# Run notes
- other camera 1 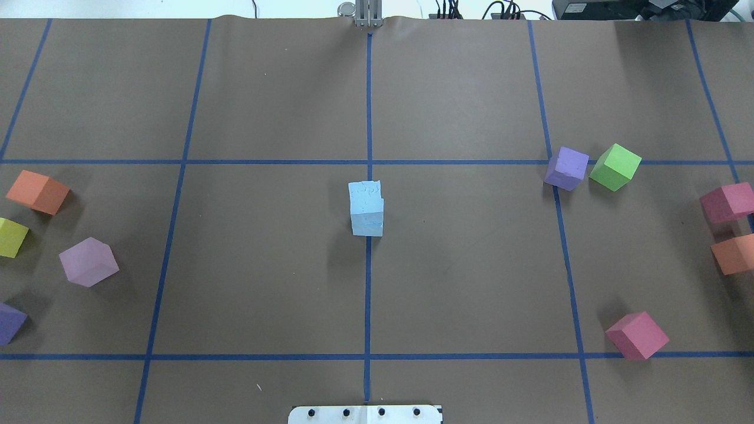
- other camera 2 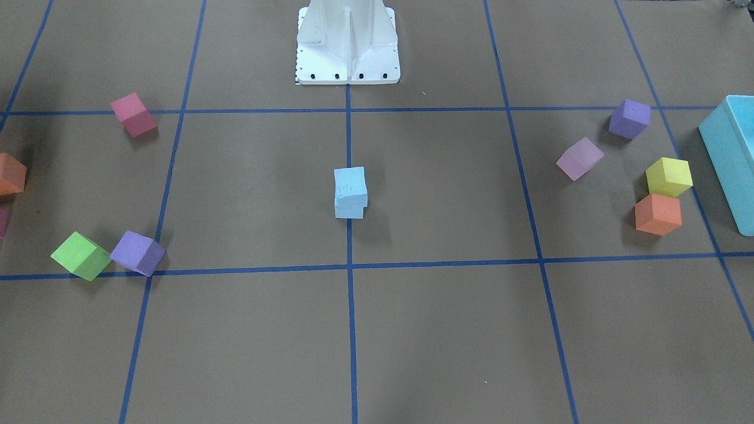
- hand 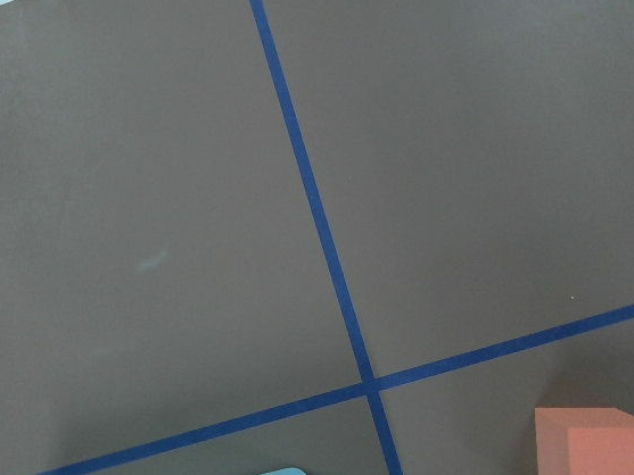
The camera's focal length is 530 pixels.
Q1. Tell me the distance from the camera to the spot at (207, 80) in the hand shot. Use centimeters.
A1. That's 43.8 cm.

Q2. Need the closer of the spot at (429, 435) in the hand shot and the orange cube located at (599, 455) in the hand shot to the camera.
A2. The orange cube located at (599, 455) in the hand shot is in front.

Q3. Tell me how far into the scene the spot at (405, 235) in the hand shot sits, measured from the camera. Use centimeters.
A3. 42.1 cm or so.

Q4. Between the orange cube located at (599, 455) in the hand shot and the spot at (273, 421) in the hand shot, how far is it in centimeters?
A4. Just about 22.5 cm.

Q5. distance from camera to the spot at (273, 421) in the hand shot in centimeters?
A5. About 41.0 cm from the camera.

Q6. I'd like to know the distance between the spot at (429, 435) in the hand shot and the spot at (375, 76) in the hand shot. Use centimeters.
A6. That's roughly 28.8 cm.

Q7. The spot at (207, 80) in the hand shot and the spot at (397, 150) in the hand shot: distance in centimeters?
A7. Somewhere around 16.8 cm.

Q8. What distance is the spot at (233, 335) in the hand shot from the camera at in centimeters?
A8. About 41.7 cm.

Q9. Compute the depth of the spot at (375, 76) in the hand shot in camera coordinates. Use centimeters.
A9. It's roughly 43.5 cm from the lens.

